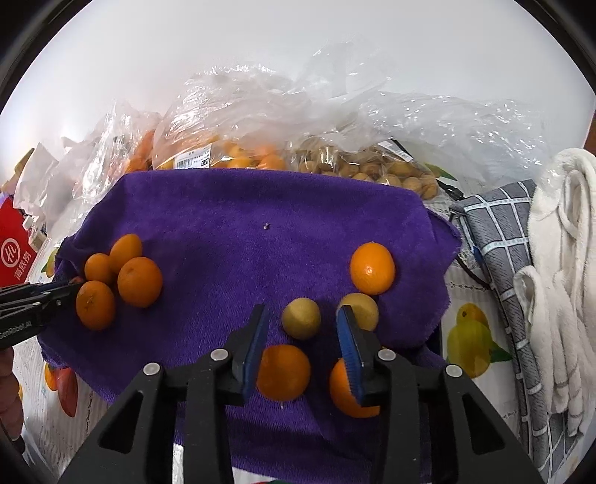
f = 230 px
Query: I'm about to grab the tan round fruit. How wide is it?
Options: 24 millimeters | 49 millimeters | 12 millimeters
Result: 24 millimeters
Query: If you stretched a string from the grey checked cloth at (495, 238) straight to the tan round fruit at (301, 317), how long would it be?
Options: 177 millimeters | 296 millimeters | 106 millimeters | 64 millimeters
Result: 177 millimeters
